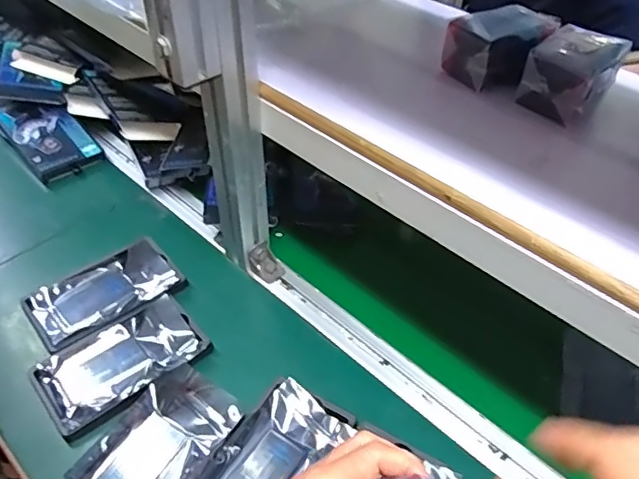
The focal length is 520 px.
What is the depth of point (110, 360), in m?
0.525
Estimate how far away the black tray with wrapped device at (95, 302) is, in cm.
59.7
